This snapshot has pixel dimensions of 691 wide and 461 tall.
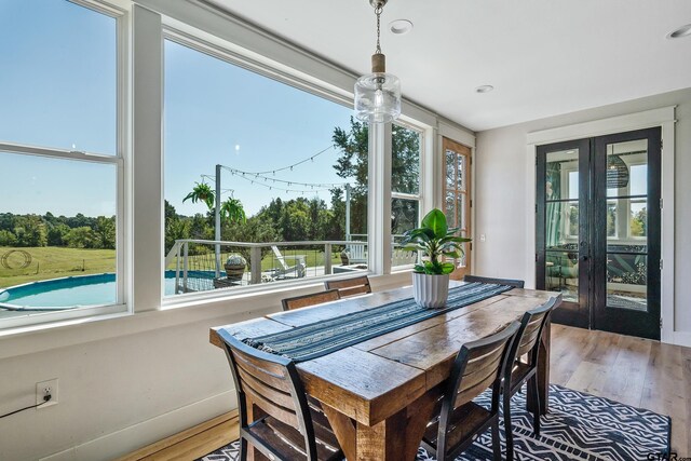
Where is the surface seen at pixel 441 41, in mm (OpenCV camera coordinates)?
(718, -1419, 2576)

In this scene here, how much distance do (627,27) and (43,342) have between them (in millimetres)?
3979

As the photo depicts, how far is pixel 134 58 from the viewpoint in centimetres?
191

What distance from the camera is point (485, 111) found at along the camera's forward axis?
13.7 feet

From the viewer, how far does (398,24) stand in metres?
2.35

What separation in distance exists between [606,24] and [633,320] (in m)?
3.12

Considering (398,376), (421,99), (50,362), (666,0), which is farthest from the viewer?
(421,99)

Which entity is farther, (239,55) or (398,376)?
(239,55)

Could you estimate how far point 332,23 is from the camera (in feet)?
7.76

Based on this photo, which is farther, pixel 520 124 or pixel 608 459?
pixel 520 124

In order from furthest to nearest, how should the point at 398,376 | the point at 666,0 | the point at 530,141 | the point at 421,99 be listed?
the point at 530,141 > the point at 421,99 > the point at 666,0 > the point at 398,376

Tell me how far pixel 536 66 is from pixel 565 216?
2.07 meters

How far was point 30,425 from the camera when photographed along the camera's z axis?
5.25ft

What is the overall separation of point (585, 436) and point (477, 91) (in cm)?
306

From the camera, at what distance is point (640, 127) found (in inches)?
146

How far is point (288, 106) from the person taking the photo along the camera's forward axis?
289 cm

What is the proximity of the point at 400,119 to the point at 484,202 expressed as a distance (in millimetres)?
1997

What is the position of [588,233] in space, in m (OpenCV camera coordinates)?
(2.88, 0.04, 4.05)

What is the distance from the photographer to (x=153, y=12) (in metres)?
1.96

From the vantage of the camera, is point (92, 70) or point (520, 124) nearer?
point (92, 70)

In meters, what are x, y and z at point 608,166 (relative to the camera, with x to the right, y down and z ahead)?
(3.02, -0.73, 3.94)

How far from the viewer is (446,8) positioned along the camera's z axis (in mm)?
2184

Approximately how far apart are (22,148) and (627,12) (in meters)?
3.59
